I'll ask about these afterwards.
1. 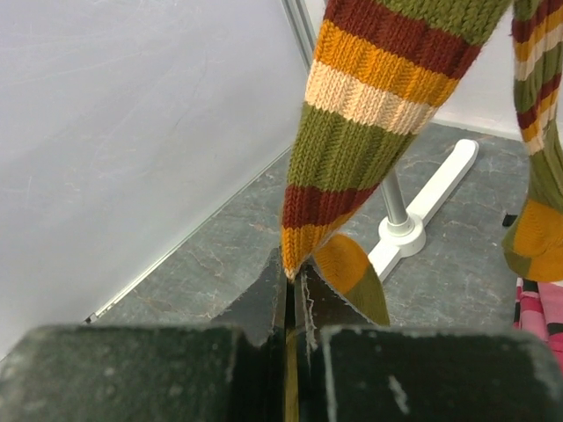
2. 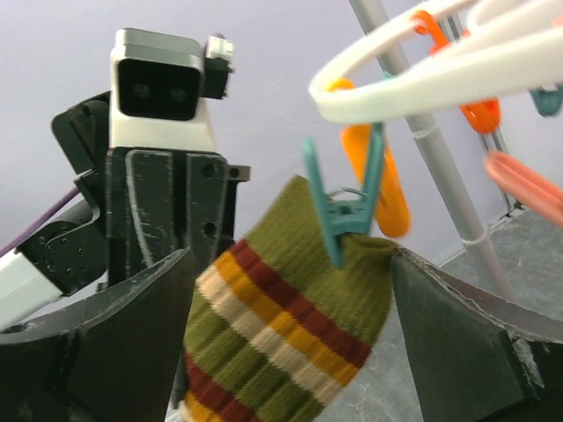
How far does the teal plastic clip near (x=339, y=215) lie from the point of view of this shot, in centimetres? 14.3
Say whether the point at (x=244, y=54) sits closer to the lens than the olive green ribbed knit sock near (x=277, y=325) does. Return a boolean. false
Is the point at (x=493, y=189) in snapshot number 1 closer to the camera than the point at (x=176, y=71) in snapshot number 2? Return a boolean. false
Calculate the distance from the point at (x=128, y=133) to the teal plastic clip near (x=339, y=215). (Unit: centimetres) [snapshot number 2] 13.7
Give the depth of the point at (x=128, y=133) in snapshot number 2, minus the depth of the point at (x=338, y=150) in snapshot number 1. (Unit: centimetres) 11.0
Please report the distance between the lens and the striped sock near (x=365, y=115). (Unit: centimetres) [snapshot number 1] 9.9
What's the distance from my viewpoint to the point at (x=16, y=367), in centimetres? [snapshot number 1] 3.3
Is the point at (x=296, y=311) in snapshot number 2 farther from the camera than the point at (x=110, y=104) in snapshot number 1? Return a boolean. false
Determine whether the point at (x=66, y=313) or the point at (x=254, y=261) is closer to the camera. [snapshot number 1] point at (x=254, y=261)
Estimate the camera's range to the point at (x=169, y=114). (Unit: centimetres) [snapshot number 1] 66.6
